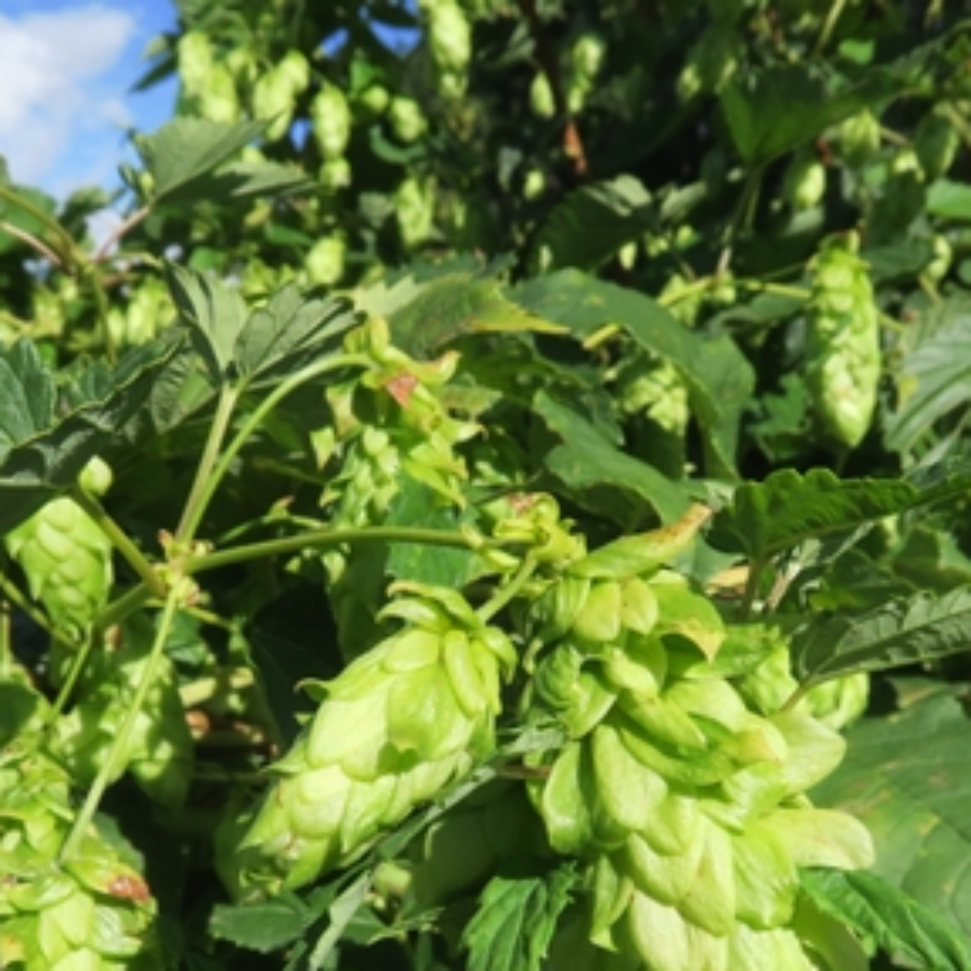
- The length of the pale green hop cone near (375, 746) is what? Roughly is fine. Reply in plain English.
- It's 36 millimetres long.
- Checking: how far is the hop cone near (706, 874) from my camera right now? Roughly is fine. Reply in plain English.
- Maybe 159 millimetres.
